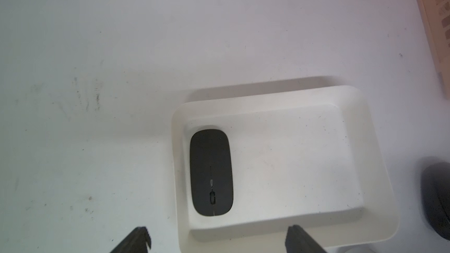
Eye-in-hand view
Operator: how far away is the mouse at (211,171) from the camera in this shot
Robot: ~23.5 cm
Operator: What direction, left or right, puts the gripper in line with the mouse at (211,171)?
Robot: Left
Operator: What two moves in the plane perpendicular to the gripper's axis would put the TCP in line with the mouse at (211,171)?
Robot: Left by 1.0 cm, down by 5.9 cm
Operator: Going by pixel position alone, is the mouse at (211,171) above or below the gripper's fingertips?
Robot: Above
